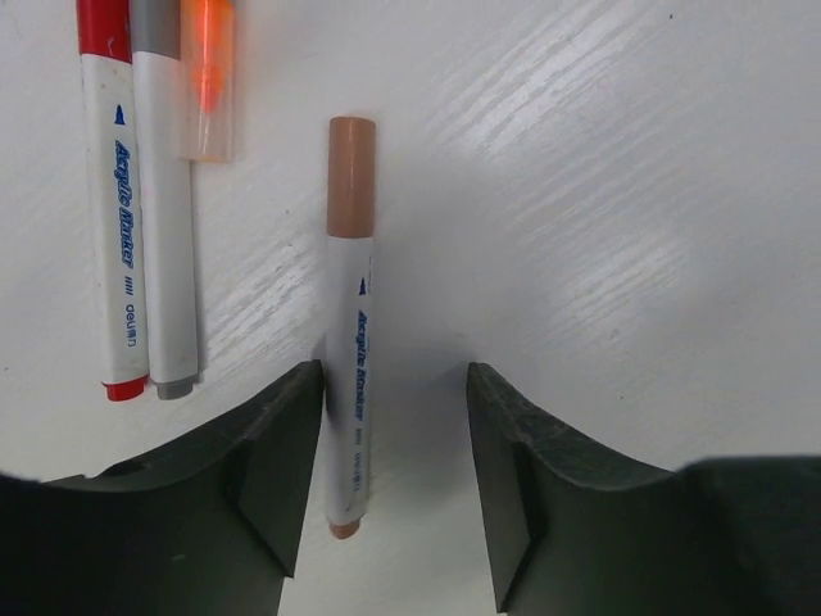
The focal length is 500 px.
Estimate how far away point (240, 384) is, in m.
0.15
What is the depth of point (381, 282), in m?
0.14
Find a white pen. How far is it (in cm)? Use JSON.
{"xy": [155, 18], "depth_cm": 12.0}
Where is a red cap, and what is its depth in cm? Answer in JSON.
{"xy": [121, 392], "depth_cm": 14.4}
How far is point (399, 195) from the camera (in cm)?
13.8
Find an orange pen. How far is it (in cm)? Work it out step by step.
Position in the image: (209, 19)
Edge pixels: (186, 80), (232, 80)
Size in the image = 232 - 186 = 46 px
Actual size: about 1.1 cm
Depth = focal length * actual size / size in the image = 500 * 1.1 / 46 = 12.0 cm
